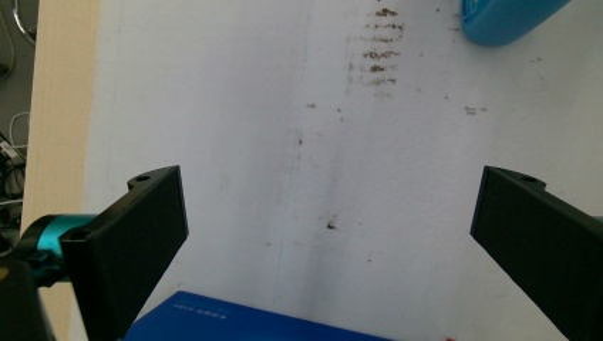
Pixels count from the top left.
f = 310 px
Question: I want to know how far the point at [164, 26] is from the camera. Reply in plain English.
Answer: Estimated at 28.0 cm.

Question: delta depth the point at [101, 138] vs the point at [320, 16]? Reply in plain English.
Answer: I'd say 3.9 cm.

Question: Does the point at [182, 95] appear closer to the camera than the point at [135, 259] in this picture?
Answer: nope

